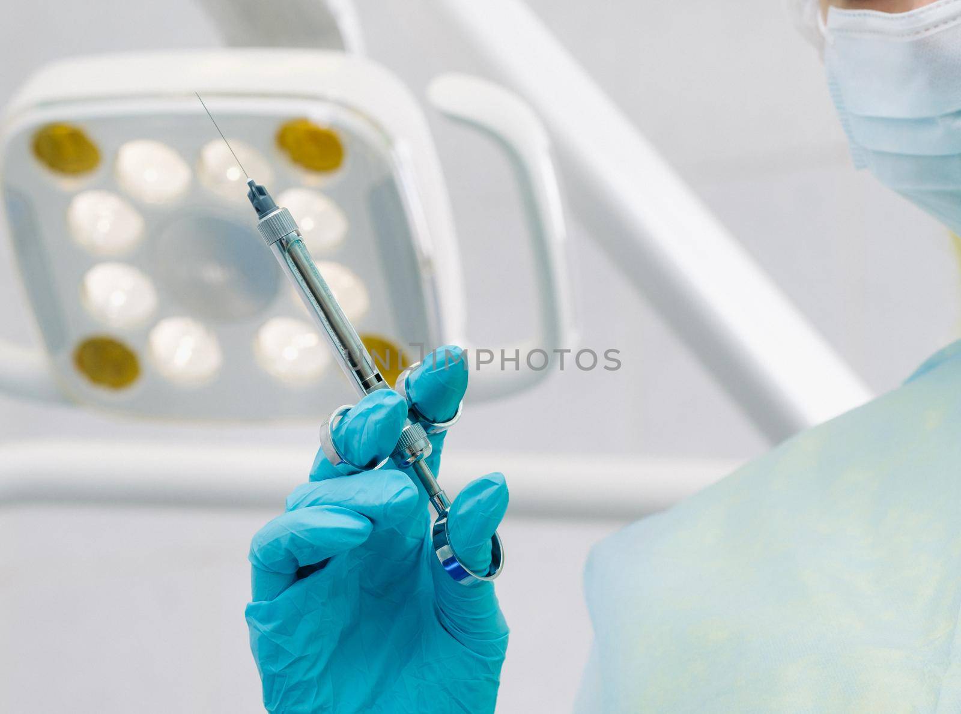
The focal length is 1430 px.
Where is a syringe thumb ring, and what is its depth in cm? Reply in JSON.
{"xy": [456, 563], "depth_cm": 42.9}
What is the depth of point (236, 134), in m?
0.494
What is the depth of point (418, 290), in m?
0.515
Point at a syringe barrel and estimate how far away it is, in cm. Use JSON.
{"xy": [328, 314], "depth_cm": 41.7}
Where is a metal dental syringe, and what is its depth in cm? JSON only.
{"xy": [360, 378], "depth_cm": 43.6}
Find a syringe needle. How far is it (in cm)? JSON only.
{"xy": [222, 136], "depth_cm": 49.2}
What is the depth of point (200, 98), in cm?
49.1
